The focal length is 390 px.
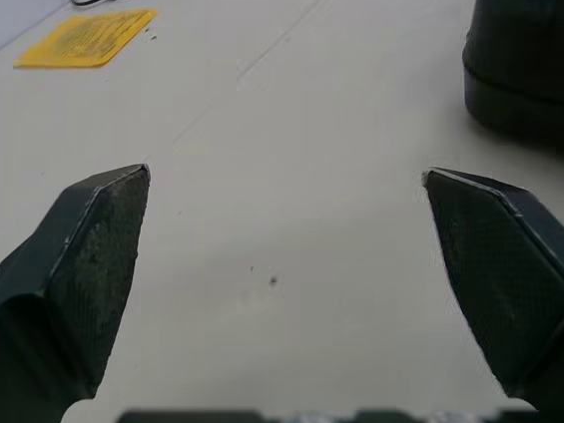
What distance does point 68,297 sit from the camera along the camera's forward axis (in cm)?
5.8

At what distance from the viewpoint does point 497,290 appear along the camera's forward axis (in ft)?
0.232

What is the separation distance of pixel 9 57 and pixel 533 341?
60.3 cm

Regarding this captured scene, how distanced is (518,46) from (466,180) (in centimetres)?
11.6

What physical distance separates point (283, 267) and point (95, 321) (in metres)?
0.105

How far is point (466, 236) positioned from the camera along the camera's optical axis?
0.081 metres

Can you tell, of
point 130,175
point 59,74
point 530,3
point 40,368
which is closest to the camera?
point 40,368

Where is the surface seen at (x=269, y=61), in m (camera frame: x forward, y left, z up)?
(0.308, 0.011, 0.119)

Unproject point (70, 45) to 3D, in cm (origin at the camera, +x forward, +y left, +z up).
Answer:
(44.8, 25.0, 19.7)

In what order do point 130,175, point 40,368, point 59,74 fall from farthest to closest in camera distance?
1. point 59,74
2. point 130,175
3. point 40,368

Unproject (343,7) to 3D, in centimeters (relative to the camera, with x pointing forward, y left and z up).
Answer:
(33.3, -5.3, 17.5)

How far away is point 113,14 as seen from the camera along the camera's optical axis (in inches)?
18.93

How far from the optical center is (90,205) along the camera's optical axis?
0.214 feet

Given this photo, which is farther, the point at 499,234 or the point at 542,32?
the point at 542,32

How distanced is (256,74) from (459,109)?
6.24 inches

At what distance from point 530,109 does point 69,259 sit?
7.21 inches

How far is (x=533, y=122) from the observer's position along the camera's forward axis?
0.171m

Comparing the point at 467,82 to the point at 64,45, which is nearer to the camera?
the point at 467,82

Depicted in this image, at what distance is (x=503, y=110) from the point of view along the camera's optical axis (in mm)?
177

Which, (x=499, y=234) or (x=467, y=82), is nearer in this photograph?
(x=499, y=234)

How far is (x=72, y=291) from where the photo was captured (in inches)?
2.33

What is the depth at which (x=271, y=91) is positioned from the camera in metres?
0.273

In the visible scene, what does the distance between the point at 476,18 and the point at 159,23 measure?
14.29 inches
